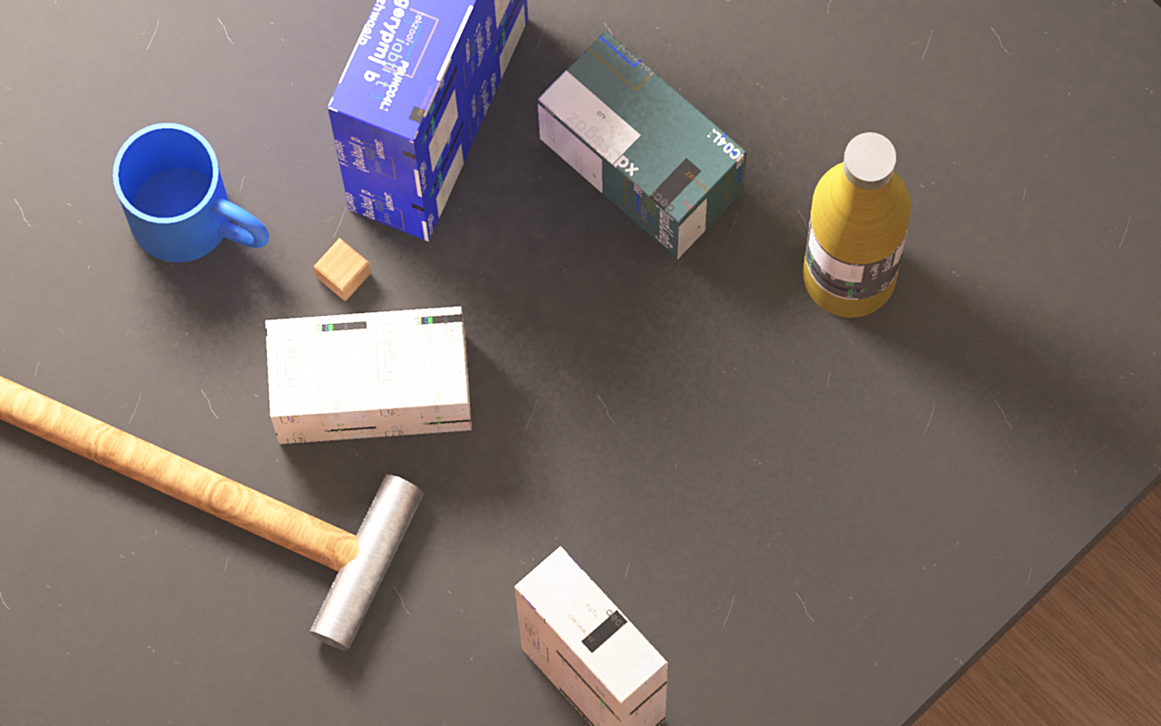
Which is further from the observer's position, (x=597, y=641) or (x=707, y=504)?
(x=707, y=504)

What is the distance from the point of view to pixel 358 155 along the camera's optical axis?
8.401ft

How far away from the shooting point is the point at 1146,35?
106.73 inches

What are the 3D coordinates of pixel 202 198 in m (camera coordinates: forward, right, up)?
(2.683, -0.243, 0.106)

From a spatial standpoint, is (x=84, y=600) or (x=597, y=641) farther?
(x=84, y=600)

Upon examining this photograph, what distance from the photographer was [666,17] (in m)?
2.718

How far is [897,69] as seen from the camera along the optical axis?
8.880 feet

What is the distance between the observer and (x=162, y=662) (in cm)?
260.5

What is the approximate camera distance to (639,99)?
2.620 m

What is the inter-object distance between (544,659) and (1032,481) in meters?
0.334

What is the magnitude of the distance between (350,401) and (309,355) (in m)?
0.039

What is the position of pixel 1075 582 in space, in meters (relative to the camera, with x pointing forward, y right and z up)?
(3.545, 0.420, -0.186)

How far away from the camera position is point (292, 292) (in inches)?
105.10

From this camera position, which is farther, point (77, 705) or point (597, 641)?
point (77, 705)

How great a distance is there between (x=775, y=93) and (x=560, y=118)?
0.165 meters

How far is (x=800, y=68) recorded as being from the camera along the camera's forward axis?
2707 millimetres

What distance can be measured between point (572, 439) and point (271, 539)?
201mm
